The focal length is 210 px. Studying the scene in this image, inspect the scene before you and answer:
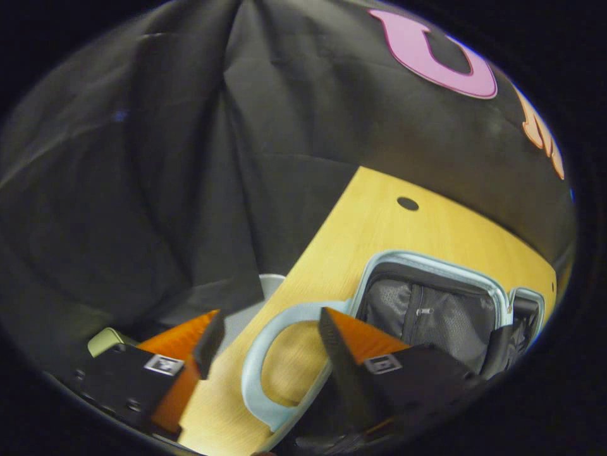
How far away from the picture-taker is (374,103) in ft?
1.224

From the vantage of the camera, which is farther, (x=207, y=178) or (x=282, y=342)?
(x=207, y=178)

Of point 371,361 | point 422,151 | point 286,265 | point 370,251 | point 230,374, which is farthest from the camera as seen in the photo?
point 286,265

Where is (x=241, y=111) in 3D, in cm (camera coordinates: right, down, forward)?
(-15.3, -36.3, 45.1)

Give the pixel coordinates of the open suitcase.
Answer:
(431,304)

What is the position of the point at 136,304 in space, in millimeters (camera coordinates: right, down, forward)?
(-544, 296, 458)

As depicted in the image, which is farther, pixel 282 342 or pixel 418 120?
pixel 418 120

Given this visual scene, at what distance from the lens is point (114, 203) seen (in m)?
0.299

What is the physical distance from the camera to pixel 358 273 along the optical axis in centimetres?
27.4

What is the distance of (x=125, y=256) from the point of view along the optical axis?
0.380m

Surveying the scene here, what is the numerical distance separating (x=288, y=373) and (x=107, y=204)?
48.9cm

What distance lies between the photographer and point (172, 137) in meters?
0.354

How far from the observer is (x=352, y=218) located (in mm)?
369

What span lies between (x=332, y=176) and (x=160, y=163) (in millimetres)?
466

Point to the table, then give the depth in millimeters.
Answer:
(374, 228), 354 millimeters

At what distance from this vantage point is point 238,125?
476 millimetres

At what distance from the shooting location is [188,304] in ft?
2.268

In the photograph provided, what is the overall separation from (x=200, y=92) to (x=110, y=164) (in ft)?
0.936

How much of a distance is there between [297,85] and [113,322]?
39.37 inches
